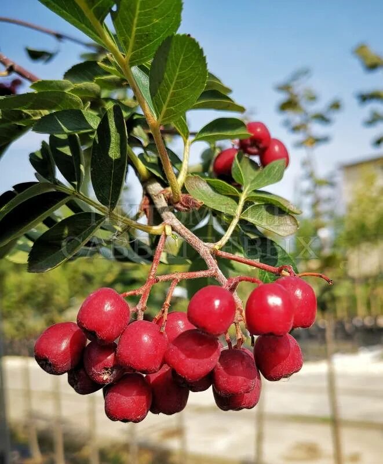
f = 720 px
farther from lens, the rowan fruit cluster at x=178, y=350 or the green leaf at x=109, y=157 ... The green leaf.
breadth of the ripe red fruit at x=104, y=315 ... 0.013m.
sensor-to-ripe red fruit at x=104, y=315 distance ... 0.176m.
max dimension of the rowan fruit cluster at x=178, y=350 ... 0.069m.
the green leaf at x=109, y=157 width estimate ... 0.010m.
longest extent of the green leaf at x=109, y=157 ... 0.028m.
